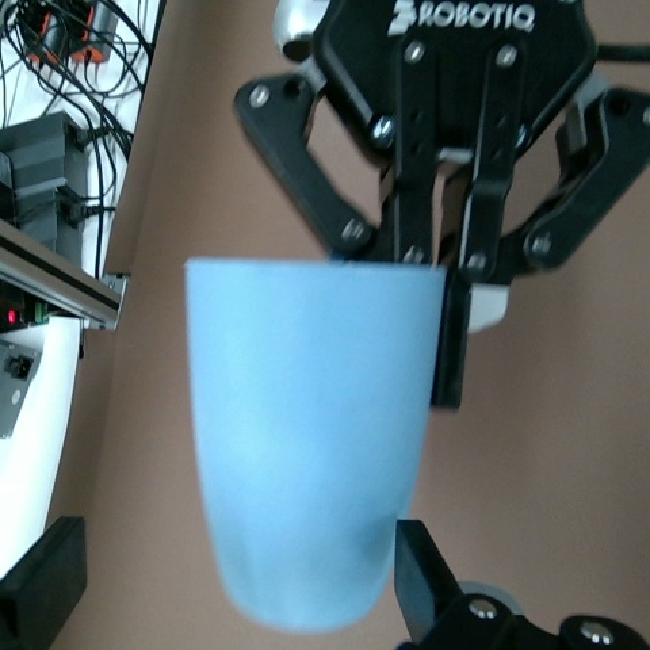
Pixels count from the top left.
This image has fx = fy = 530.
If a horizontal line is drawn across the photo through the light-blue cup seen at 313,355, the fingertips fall below it.
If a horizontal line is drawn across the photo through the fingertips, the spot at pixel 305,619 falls below it.
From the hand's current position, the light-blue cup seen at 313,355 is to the right.
